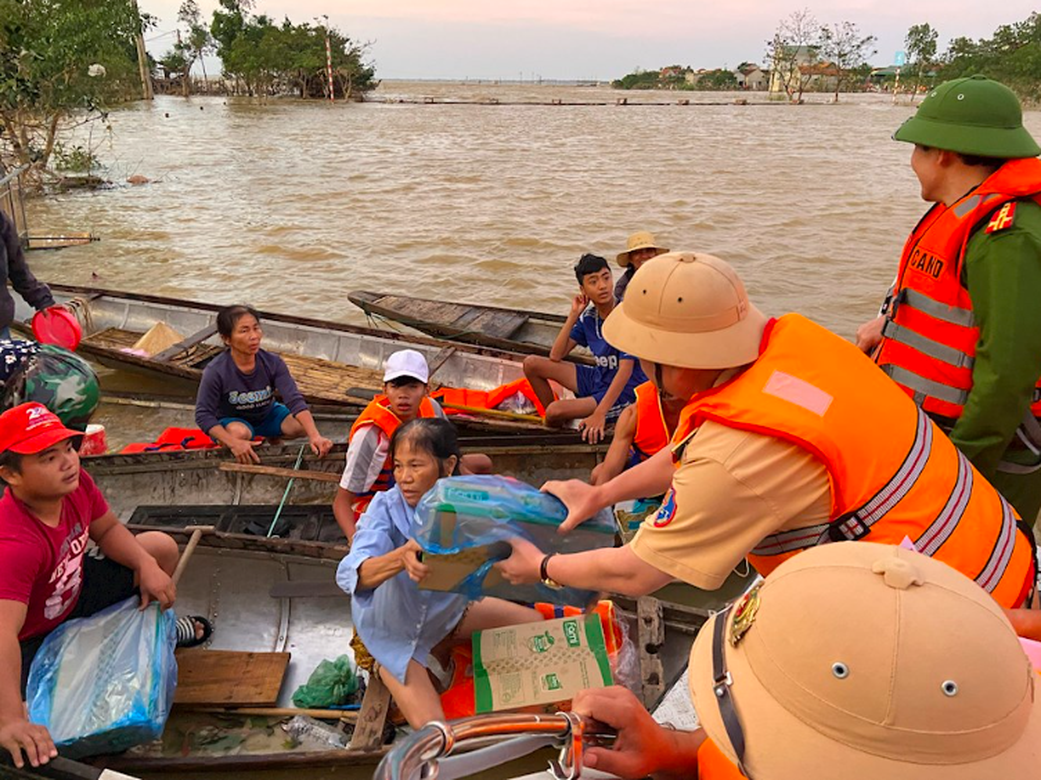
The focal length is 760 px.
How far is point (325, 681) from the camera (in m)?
3.184
